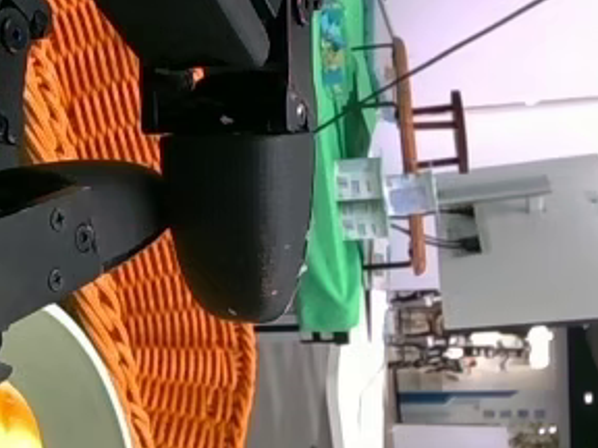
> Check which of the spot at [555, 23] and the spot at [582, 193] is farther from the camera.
the spot at [555, 23]
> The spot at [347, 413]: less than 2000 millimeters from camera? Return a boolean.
true
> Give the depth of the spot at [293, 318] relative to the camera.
about 1040 millimeters
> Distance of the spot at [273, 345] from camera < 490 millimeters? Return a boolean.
false
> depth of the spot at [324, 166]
about 961 millimeters
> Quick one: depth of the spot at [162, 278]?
about 450 millimeters
